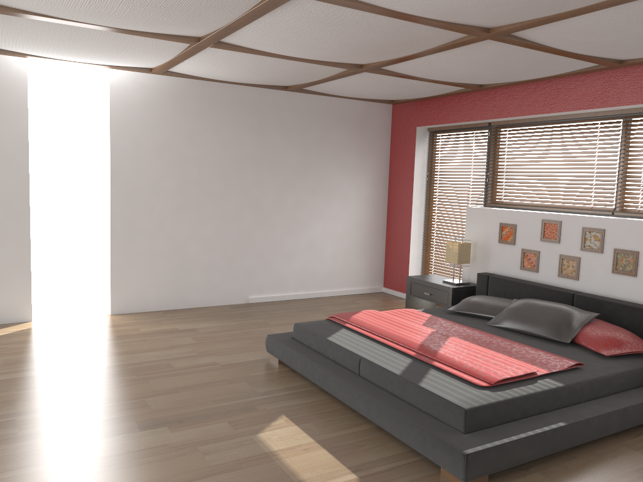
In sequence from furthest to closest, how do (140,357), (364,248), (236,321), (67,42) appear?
(364,248), (236,321), (140,357), (67,42)

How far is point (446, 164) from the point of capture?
6.52 meters

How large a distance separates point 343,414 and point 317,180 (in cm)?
370

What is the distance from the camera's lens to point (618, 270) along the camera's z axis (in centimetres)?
444

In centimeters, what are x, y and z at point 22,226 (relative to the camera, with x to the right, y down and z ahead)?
(-275, -14, 512)

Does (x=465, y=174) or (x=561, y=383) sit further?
(x=465, y=174)

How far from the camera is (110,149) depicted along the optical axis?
543 cm

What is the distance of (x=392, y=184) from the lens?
7.09 m

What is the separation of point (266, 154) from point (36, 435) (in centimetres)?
396

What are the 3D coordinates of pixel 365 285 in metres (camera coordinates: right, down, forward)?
(0.56, 0.58, 7.16)

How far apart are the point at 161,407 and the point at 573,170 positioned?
409 centimetres

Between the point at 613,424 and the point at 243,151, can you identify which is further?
the point at 243,151

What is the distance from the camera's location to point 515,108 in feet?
17.7

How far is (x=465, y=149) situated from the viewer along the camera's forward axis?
6.23 metres

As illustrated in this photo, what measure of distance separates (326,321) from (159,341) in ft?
4.86

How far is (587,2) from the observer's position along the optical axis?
2817 millimetres

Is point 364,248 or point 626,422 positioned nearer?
point 626,422

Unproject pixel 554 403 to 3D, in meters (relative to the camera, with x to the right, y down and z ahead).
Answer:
(1.30, 0.91, 3.10)

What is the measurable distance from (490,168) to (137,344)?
3.93 metres

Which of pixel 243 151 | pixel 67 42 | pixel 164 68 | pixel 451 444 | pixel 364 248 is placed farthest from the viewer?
pixel 364 248

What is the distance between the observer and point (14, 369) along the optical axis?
3.96m

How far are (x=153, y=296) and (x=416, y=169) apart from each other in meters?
3.38

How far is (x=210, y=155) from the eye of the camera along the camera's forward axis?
594 cm
